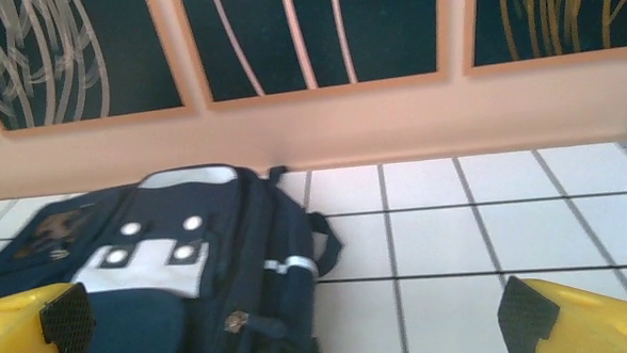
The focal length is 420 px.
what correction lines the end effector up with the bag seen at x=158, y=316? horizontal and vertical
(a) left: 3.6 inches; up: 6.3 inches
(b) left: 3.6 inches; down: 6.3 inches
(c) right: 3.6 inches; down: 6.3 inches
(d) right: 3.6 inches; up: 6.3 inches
(b) left: 3.6 inches; down: 6.3 inches
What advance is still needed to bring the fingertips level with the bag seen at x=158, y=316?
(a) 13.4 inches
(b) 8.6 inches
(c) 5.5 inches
(c) 5.5 inches
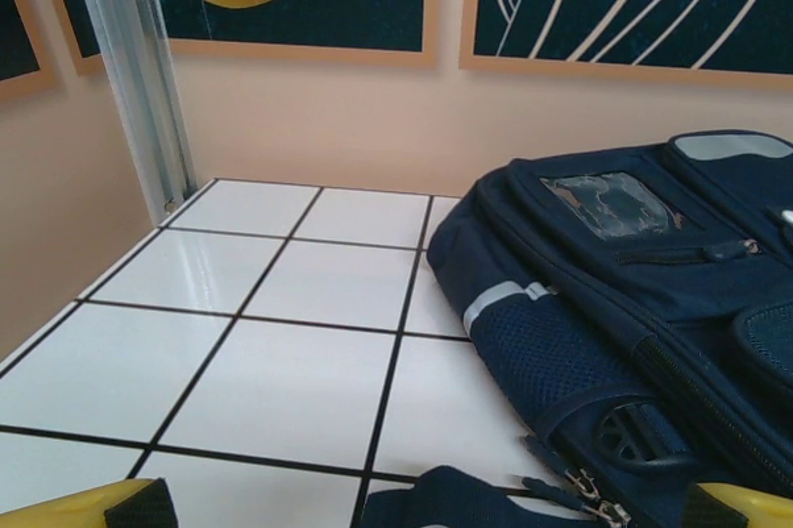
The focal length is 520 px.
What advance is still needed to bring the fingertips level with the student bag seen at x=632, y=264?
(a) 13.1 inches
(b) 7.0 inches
(b) 7.0 inches
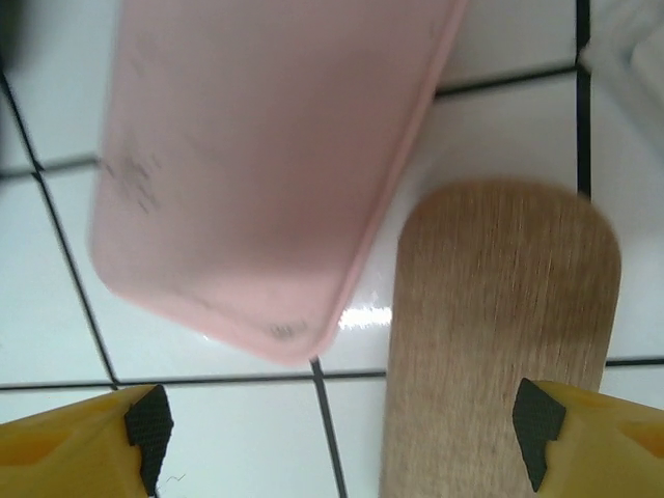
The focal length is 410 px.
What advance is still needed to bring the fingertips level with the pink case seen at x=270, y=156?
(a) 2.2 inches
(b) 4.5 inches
(a) 2.2 inches
